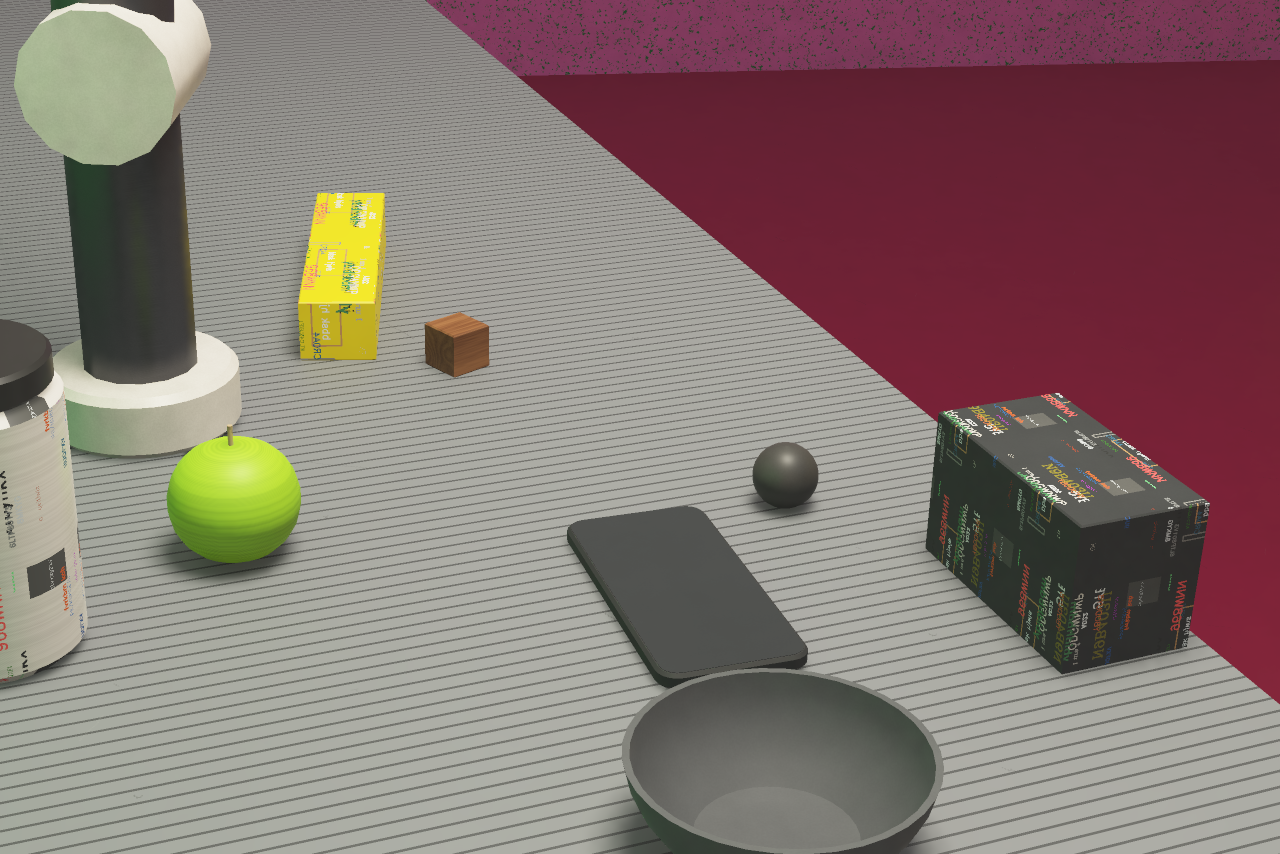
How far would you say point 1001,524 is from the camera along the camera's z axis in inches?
38.05

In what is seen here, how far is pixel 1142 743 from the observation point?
891 millimetres

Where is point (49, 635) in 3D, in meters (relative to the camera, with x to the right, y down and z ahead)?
(-0.256, 0.090, 0.908)

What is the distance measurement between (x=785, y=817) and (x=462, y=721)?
0.150 metres

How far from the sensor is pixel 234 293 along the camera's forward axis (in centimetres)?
131.4

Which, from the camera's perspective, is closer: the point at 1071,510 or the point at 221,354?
the point at 1071,510

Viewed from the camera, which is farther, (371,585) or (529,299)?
(529,299)

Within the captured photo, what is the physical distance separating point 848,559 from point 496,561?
172 millimetres

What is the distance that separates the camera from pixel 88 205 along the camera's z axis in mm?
1066

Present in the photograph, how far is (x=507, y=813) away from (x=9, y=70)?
1.110m

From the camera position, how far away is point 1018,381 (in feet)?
10.431

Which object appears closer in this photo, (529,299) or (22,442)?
(22,442)

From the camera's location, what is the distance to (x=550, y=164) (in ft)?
5.101

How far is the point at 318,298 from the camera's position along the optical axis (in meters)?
1.214

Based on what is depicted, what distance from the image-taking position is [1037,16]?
4.706m

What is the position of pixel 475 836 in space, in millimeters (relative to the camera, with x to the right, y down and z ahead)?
(-64, 160, 820)

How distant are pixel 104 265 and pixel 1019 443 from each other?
0.472 m
